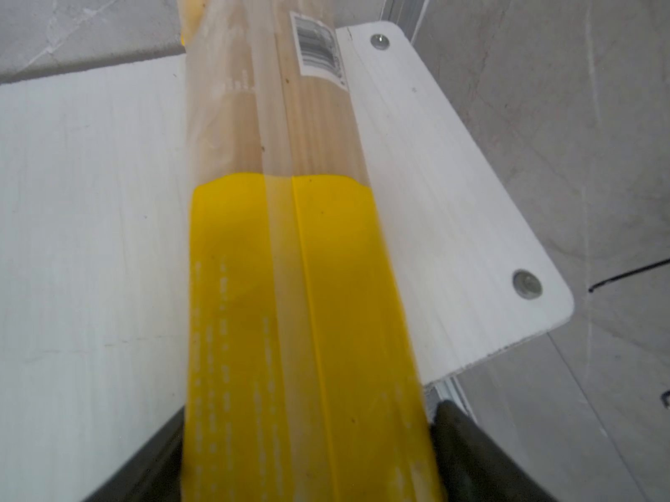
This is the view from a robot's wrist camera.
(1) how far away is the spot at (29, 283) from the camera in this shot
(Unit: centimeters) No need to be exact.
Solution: 11 centimeters
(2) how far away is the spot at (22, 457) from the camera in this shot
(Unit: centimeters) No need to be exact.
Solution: 9 centimeters
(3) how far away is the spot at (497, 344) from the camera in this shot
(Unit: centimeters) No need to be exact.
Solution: 12 centimeters
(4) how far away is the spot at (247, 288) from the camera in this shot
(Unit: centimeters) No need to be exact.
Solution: 8 centimeters
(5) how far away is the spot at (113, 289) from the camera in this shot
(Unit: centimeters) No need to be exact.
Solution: 11 centimeters
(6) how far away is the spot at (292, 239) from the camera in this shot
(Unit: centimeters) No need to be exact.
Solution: 9 centimeters
